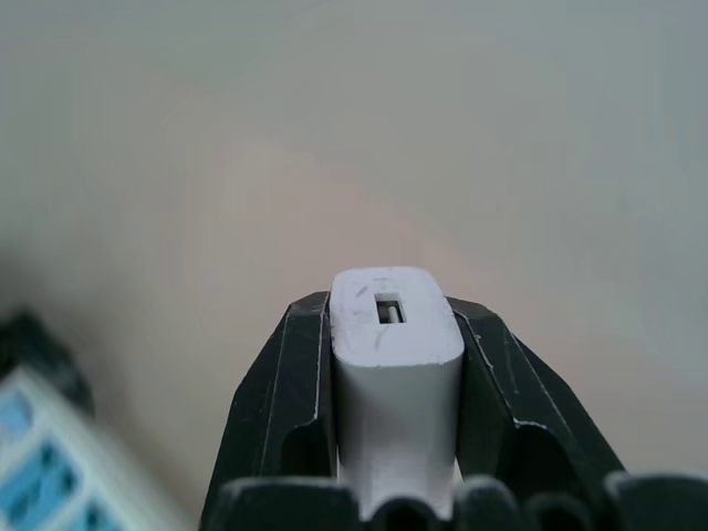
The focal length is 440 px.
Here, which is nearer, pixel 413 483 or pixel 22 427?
pixel 413 483

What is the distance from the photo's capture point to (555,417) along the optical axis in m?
0.062

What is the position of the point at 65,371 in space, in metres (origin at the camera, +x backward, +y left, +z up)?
(-0.244, 0.159, -0.060)

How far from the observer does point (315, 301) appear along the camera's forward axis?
0.087 metres

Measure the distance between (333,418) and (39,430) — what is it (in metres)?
0.208

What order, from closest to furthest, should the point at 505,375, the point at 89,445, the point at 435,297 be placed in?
the point at 505,375, the point at 435,297, the point at 89,445

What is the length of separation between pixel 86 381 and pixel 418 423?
0.250 metres

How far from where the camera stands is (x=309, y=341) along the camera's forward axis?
0.240 ft

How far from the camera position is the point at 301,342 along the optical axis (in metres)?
0.073

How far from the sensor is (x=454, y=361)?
0.234ft

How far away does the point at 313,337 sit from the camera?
74 millimetres

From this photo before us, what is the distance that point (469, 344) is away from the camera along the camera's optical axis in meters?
0.074

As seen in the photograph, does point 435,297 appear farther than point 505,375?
Yes

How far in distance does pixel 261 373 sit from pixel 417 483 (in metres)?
0.039

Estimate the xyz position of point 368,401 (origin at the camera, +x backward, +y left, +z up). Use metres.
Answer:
(-0.073, -0.003, -0.023)

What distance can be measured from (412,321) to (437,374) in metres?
0.012

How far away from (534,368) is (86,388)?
0.262 metres

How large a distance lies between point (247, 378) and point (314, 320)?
1.7 centimetres

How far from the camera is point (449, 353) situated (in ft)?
0.237

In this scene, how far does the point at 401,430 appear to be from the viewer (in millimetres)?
76

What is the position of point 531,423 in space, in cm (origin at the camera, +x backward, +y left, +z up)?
(-6.1, -2.6, -2.2)

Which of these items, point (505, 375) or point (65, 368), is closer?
point (505, 375)

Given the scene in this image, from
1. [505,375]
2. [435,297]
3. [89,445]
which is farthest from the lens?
[89,445]
